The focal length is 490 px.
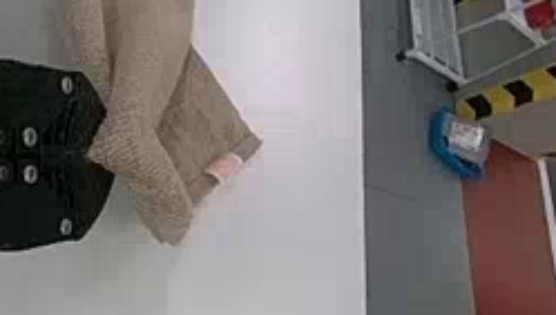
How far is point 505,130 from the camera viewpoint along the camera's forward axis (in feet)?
8.050

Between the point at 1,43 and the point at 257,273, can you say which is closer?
the point at 1,43

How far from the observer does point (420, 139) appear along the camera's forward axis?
2.110m

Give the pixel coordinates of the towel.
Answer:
(144, 99)

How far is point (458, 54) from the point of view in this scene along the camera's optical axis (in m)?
2.391

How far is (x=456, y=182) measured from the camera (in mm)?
2208

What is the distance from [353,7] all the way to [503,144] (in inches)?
91.05

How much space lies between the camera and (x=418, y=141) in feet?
6.844

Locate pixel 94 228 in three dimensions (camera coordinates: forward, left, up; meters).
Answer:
(0.332, 0.125, -0.049)

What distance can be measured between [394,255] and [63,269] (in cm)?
160.0

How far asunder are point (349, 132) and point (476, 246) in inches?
73.89

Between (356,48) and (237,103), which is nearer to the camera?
(237,103)

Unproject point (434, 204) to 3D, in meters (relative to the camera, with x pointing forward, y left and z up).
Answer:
(2.045, -0.658, -0.197)

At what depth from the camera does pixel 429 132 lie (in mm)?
2172

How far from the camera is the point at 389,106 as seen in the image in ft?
6.644

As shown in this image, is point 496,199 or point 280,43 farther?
point 496,199

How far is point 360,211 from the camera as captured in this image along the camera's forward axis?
502 mm

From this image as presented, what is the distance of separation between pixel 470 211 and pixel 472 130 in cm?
36.9
